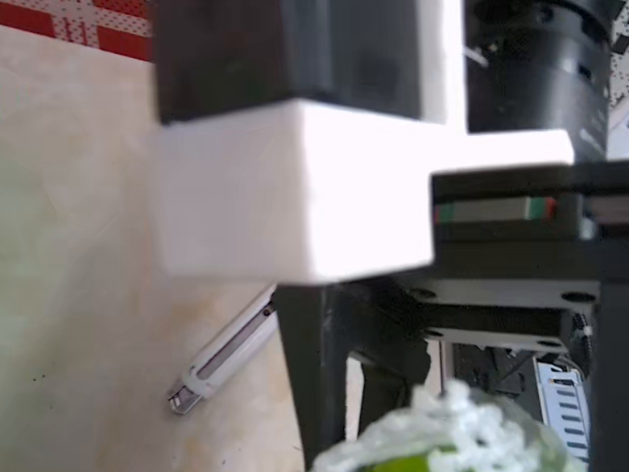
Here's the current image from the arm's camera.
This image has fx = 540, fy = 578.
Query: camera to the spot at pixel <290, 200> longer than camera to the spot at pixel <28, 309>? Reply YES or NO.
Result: NO
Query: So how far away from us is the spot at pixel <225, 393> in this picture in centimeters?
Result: 40.2 cm
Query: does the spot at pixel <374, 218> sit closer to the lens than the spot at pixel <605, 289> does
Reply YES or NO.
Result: YES
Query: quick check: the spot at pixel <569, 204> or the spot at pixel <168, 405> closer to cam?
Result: The spot at pixel <569, 204>
